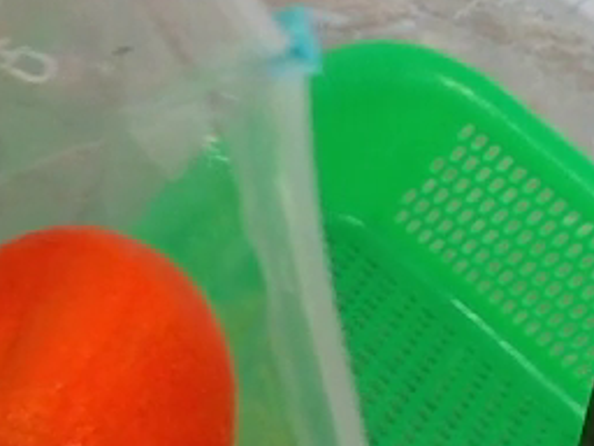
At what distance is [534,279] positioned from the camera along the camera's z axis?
0.435m

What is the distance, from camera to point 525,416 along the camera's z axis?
1.463 feet

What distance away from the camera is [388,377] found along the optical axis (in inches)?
16.87

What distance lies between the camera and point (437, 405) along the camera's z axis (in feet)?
1.414

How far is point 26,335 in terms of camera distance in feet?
0.324

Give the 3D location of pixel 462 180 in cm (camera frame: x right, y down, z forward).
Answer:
(7.5, -2.1, 42.6)

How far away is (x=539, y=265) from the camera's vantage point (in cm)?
43.0

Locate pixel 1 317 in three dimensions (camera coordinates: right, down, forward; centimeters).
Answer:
(-3.3, 1.0, 10.1)

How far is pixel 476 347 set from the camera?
0.453 m

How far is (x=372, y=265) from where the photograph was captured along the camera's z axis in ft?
1.490

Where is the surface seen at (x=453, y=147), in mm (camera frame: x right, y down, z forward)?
(70, -35, 419)

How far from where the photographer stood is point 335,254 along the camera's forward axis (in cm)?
44.8
